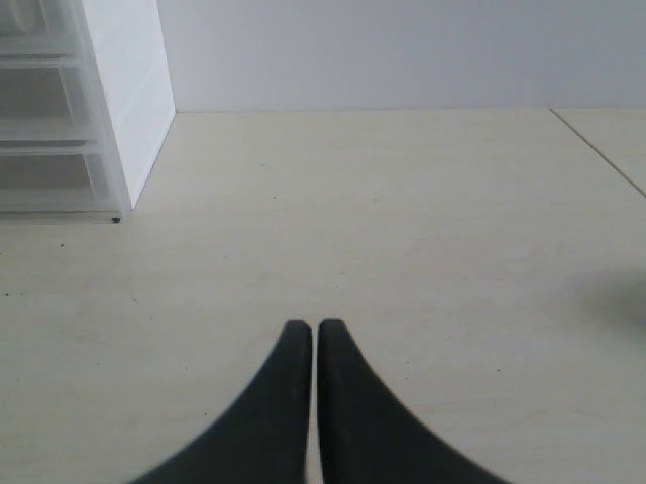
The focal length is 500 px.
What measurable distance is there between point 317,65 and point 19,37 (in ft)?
1.138

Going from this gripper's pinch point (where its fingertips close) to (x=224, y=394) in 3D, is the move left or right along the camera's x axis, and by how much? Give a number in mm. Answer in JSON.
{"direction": "left", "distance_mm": 60}

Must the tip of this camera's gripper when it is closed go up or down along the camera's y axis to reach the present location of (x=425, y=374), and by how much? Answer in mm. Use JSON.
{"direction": "down", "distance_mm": 68}

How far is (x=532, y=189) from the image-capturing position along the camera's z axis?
0.517m

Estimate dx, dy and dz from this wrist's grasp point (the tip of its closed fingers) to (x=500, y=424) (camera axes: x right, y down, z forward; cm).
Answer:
(10.6, 8.8, 17.7)

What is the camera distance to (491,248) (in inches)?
17.15

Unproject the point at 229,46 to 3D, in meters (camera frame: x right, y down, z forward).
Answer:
(-0.114, -0.216, 0.620)

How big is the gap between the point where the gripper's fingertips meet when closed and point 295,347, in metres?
0.022

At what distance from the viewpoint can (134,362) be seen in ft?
1.086

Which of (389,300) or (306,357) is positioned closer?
(306,357)

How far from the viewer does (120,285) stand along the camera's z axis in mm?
391

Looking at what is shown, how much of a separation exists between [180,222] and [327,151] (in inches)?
7.91

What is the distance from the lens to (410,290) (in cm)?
38.9

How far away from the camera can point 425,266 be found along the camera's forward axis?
0.414 m

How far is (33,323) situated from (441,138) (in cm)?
46.9

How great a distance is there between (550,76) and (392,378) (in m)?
0.517

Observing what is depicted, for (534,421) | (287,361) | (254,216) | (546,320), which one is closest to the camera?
(287,361)

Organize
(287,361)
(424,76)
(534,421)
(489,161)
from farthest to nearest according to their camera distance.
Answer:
(424,76)
(489,161)
(534,421)
(287,361)

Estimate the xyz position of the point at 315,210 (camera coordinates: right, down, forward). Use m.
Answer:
(-0.006, -0.011, 0.482)

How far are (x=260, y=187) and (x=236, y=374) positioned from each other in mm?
235

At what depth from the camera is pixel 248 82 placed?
0.647 metres

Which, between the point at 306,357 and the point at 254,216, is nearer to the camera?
the point at 306,357

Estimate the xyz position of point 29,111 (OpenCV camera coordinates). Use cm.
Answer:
(-24.1, -9.1, 41.4)

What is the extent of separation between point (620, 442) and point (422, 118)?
0.460 metres

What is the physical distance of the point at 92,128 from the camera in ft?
1.385

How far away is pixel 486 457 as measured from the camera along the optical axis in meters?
0.280

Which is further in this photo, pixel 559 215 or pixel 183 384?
pixel 559 215
